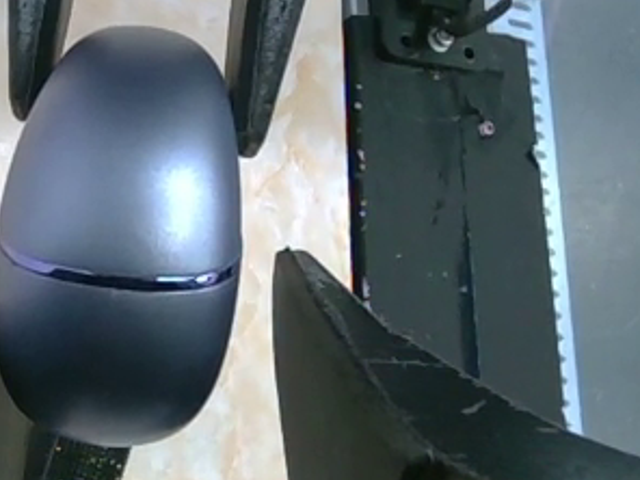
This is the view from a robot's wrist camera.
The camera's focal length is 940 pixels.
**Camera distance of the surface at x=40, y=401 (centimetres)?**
Its depth is about 10.4 cm.

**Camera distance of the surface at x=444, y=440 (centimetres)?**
Its depth is about 8.0 cm.

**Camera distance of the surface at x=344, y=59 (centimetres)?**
Its depth is about 48.5 cm.

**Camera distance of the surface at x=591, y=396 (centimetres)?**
Its depth is about 52.3 cm.

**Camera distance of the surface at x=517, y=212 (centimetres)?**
Its depth is about 51.7 cm.

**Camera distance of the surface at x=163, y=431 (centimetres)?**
Its depth is about 10.9 cm.

